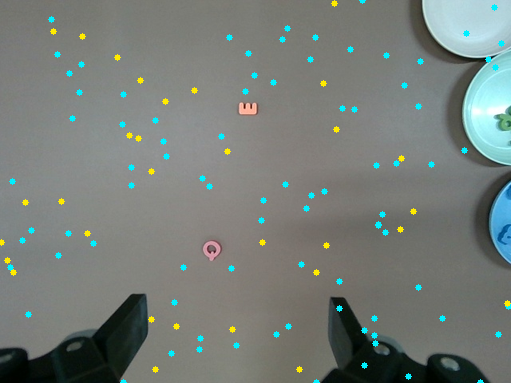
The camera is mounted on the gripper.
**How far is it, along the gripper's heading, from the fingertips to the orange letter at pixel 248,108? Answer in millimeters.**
About 407 millimeters along the axis.

